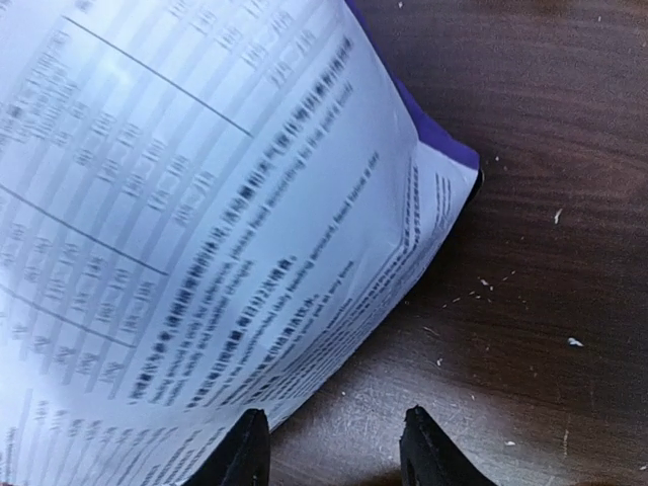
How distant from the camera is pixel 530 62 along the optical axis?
0.179m

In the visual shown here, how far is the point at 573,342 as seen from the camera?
0.144 meters

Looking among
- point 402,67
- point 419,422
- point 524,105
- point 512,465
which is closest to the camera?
point 419,422

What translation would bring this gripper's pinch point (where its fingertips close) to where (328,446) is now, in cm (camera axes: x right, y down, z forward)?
(-0.2, 7.6, 10.0)

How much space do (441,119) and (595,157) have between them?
10.0cm

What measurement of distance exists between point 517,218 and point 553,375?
88mm

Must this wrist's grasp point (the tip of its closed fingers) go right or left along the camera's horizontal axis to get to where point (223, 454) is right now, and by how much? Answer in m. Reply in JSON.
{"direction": "left", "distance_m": 0.026}

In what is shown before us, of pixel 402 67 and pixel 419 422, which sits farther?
pixel 402 67

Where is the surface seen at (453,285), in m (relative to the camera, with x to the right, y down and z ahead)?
(0.068, 0.024, 0.180)

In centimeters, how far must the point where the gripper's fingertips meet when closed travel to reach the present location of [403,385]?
10.2

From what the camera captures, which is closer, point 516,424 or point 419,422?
point 419,422

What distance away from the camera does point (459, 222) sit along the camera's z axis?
0.185 metres

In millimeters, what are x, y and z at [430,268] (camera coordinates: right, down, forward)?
(57, 16, 188)

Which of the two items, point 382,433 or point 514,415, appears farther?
point 382,433

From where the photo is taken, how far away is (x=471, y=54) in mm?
199

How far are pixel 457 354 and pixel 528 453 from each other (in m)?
0.073

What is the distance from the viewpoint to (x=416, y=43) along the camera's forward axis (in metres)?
0.220

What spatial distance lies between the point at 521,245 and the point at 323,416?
15.6cm

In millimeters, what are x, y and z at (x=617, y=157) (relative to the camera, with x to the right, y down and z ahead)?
(168, -48, 147)

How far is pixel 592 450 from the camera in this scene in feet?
0.404

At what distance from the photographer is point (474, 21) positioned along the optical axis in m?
0.202

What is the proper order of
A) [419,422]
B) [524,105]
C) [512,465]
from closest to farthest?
[419,422], [512,465], [524,105]

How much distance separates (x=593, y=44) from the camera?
159mm

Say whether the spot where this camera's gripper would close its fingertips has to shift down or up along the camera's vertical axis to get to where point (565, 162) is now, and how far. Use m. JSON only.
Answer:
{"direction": "up", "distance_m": 0.100}

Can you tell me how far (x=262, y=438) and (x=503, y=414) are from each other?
0.440 feet

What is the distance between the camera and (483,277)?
0.174 meters

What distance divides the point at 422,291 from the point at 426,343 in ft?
0.098
